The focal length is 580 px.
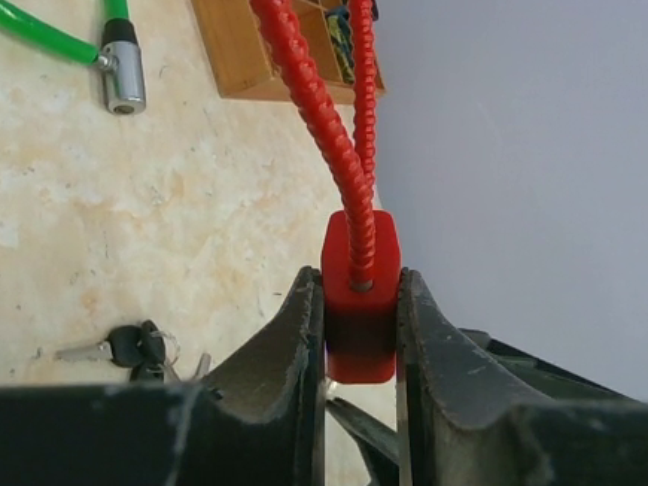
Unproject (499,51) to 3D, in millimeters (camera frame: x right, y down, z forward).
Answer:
(240, -261, 767)

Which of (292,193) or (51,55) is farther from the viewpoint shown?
(292,193)

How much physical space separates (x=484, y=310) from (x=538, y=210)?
0.501 ft

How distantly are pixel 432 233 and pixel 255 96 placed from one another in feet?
1.28

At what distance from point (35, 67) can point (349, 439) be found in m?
0.39

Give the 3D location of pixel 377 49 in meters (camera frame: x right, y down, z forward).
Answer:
(0.079, -0.283, 0.837)

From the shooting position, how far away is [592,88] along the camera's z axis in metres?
0.72

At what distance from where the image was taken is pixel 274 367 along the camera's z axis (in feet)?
0.29

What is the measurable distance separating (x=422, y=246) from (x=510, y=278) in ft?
0.42

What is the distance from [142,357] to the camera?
324mm

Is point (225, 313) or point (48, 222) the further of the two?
point (225, 313)

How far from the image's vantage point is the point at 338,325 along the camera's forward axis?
0.13 metres

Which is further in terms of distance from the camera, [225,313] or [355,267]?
[225,313]

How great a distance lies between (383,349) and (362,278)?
0.02 m

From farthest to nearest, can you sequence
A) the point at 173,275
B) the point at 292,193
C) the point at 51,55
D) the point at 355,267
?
the point at 292,193
the point at 173,275
the point at 51,55
the point at 355,267

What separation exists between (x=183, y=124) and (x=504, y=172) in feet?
1.61

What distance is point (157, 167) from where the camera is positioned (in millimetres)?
381

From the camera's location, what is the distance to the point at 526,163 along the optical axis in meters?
0.76

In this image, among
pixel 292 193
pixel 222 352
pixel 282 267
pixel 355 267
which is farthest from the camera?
pixel 292 193

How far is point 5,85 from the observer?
0.953 feet

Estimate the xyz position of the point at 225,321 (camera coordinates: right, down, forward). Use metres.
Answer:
(-0.067, 0.053, 0.410)

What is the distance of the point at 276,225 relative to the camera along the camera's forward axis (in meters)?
0.51

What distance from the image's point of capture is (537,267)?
29.75 inches
